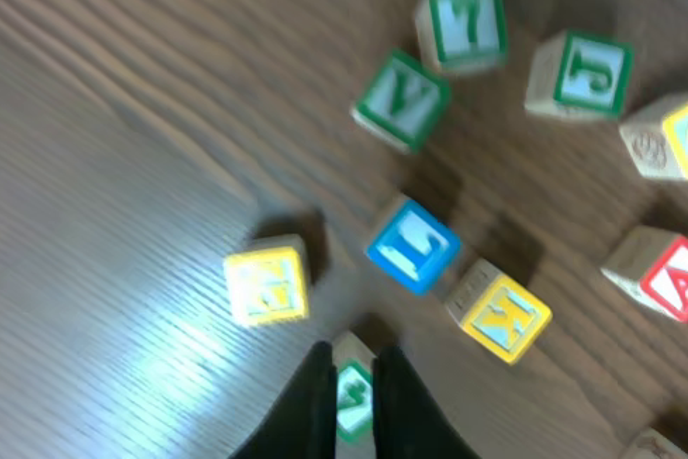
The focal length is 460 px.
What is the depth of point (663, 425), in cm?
23.9
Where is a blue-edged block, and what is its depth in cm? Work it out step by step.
Pixel: (414, 247)
Edges: (381, 221), (444, 271)
Span in the image = √((444 − 381)² + (271 − 221)²) = 80 px
True span ≈ 3.4 cm
Distance from the camera = focal length × true span / span in the image = 460 × 3.4 / 80 = 19.6 cm
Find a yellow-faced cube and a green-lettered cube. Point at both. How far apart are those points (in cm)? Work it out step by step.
Yellow-faced cube: at (268, 278), depth ≈ 19.2 cm
Green-lettered cube: at (580, 73), depth ≈ 18.7 cm
Difference across the image ≈ 15.5 cm
Depth difference = 19.2 − 18.7 = 0.5 cm
Distance = √(difference across the image² + depth difference²) = √(15.5² + 0.5²) = 15.5 cm
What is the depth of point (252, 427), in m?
0.232
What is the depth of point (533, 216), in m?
0.224
